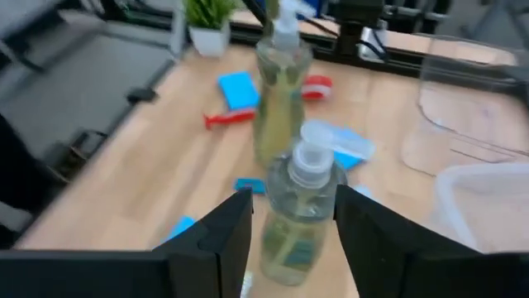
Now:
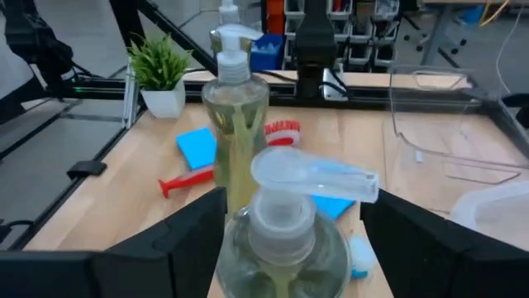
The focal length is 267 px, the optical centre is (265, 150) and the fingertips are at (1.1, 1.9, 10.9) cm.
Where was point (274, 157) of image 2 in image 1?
[316, 126]
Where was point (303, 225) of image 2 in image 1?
[324, 167]
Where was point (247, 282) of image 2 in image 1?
[284, 197]
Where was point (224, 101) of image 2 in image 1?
[273, 60]
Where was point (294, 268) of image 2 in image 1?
[313, 191]
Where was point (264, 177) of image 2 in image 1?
[307, 136]
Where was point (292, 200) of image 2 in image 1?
[321, 150]
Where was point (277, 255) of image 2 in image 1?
[305, 184]
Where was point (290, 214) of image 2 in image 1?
[318, 158]
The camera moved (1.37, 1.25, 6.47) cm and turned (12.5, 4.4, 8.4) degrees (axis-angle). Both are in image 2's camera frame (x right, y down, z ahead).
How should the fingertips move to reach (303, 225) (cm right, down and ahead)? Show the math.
Same point in image 1: (324, 167)
Lens distortion: small
With the camera's turn undone = (324, 167) rotated by (-12.5, -4.4, -8.4) degrees = (311, 219)
Parallax in x = 311 - 303 = 8 px, too small to triangulate
Depth ≈ 10.1 cm
Right of the camera = (x - centre x) * depth / focal length = (303 - 265) * 10.1 / 267 = 1.4 cm
Down from the camera = (y - centre y) * depth / focal length = (225 - 150) * 10.1 / 267 = 2.8 cm
Offset = (right, down, depth) - fingertips = (1.4, 2.8, 10.1) - (1.1, 1.9, 10.9) = (0.3, 0.9, -0.8) cm
Between the fingers? yes
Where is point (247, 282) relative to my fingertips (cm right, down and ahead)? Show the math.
Same point in image 1: (284, 197)
Lens distortion: small
With the camera's turn undone = (284, 197) rotated by (-12.5, -4.4, -8.4) degrees = (276, 258)
Parallax in x = 276 - 247 = 29 px
Pixels from centre = 276 - 265 = 11 px
Depth = (focal length * move right - pixels from centre * move ahead) / parallax = (267 * 1.37 - 11 * 6.47) / 29 = (365.79 - 71.17) / 29 = 294.62 / 29 = 10.2 cm
Right of the camera = (x - centre x) * depth / focal length = (247 - 265) * 10.2 / 267 = -0.7 cm
Down from the camera = (y - centre y) * depth / focal length = (282 - 150) * 10.2 / 267 = 5.0 cm
Offset = (right, down, depth) - fingertips = (-0.7, 5.0, 10.2) - (1.1, 1.9, 10.9) = (-1.8, 3.1, -0.7) cm
Between the fingers? no
